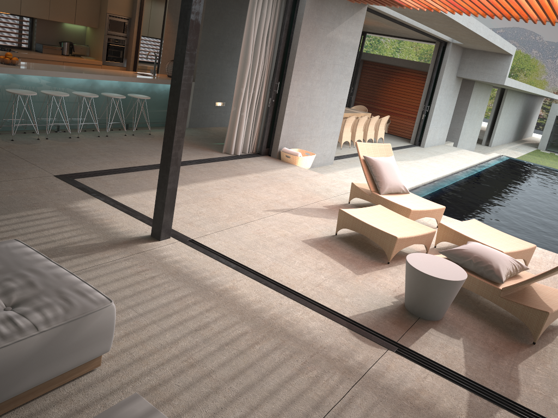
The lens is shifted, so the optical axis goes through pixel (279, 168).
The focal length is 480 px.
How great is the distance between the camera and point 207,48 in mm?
9233

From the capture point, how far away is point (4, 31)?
8.85m

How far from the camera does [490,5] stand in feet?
19.8

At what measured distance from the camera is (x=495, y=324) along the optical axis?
3879 millimetres

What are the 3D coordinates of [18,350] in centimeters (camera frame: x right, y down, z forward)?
(-111, 78, 205)

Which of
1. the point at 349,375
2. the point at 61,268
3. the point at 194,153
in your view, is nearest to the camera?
the point at 61,268

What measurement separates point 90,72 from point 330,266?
526 centimetres

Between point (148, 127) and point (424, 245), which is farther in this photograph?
point (148, 127)

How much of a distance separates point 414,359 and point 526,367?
872mm

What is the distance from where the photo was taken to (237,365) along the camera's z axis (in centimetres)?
277

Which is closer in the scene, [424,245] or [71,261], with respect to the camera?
[71,261]

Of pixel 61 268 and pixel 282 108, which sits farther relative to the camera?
pixel 282 108

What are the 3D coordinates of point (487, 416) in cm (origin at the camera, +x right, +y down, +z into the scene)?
(119, 141, 274)

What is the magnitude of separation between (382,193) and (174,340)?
3817 mm

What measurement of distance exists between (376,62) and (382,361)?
16830 mm

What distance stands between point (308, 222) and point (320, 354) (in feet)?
8.16

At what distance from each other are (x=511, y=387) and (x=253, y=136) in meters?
5.82

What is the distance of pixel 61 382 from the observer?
235 centimetres

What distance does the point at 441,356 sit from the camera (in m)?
3.29

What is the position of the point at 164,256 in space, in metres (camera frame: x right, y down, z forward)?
(-0.93, 0.71, 3.93)

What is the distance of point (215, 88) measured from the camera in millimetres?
9743

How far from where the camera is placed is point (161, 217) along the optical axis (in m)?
4.15

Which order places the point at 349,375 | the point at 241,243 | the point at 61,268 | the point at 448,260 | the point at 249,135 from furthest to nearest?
the point at 249,135 → the point at 241,243 → the point at 448,260 → the point at 349,375 → the point at 61,268
